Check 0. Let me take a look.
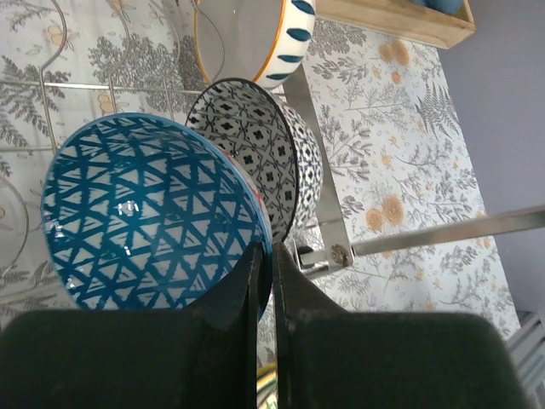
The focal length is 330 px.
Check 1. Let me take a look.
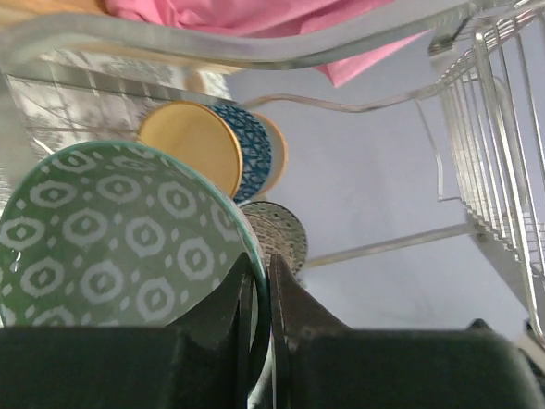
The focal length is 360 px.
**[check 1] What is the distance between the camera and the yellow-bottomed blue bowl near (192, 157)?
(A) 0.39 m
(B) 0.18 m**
A

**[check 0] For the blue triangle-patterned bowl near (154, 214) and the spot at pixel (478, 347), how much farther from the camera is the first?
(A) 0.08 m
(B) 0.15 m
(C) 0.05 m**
B

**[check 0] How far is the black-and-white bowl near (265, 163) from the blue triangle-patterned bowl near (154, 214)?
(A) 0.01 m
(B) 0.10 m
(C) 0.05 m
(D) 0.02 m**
B

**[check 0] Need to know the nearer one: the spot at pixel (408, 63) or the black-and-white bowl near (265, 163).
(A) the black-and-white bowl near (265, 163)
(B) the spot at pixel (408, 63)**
A

